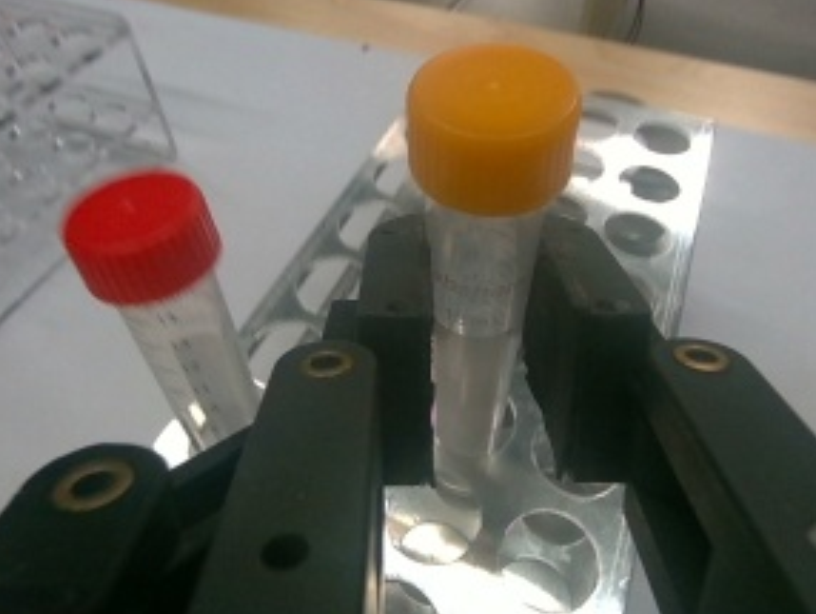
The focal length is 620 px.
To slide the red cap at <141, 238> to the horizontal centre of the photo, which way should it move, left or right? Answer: Right
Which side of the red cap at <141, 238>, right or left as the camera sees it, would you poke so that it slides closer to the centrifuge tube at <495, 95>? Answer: Left
